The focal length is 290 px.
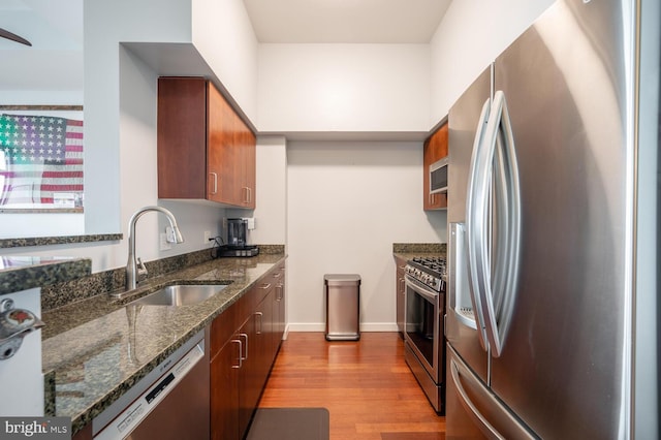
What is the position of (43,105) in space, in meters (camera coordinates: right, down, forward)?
(-2.52, -1.00, 2.52)

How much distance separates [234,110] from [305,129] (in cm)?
79

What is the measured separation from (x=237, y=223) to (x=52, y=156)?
1607mm

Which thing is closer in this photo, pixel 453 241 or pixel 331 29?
pixel 453 241

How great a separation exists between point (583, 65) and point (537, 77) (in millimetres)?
143

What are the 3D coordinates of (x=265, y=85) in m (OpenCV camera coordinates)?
(-0.68, -1.42, 3.03)

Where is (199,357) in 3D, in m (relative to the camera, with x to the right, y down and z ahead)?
(-0.49, 0.52, 1.07)

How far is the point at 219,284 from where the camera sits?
5.67 ft

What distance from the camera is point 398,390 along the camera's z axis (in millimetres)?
2227

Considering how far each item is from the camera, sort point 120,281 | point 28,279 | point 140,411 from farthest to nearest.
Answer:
point 120,281
point 140,411
point 28,279

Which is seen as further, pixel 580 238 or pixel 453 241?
pixel 453 241

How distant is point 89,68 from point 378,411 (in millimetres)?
2695

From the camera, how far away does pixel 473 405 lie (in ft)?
3.47

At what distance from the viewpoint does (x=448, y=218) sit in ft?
4.51

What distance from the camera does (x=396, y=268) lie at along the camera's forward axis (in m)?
3.45

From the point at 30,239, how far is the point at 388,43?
10.7 feet

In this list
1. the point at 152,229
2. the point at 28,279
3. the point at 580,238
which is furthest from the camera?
the point at 152,229

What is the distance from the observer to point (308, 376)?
243cm

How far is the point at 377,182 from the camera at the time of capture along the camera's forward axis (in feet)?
11.5

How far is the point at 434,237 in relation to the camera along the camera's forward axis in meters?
3.46

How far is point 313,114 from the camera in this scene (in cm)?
302

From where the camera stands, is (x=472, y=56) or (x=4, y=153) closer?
(x=472, y=56)

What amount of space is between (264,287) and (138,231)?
0.90 m
